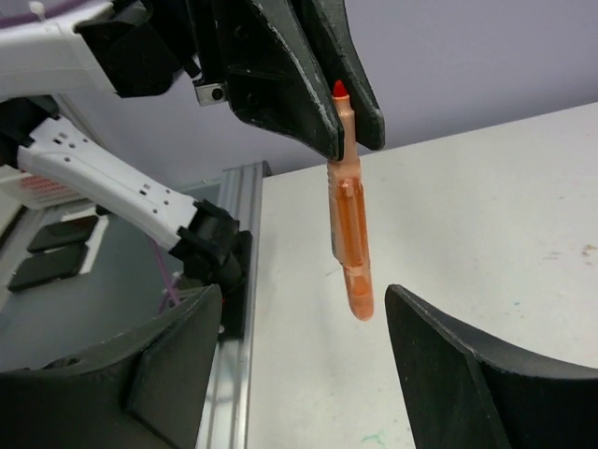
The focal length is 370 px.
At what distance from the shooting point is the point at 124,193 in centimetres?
43.3

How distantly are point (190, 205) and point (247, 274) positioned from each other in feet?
0.512

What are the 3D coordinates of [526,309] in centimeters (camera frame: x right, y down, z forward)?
(27.0, 9.7, 44.7)

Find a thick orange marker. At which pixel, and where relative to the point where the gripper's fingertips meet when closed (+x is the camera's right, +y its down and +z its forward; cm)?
(348, 224), offset (1.9, -2.0, 0.2)

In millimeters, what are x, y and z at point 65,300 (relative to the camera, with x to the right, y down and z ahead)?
(-429, 126, 649)

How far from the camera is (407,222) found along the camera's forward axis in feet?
1.908

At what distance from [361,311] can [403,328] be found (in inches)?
2.60

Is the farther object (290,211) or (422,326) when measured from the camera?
(290,211)

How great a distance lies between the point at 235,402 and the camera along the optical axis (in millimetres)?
460

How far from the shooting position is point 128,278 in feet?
2.121

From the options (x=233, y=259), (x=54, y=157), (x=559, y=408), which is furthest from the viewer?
(x=233, y=259)

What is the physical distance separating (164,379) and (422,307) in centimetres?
7.5

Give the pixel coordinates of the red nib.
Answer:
(338,89)

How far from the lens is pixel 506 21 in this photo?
58.3 cm

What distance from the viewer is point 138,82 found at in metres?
0.276

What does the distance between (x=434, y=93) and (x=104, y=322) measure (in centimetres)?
69.8

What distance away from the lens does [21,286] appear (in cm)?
68.7

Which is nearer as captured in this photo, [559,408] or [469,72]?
[559,408]

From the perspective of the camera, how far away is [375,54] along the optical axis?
61.4 centimetres
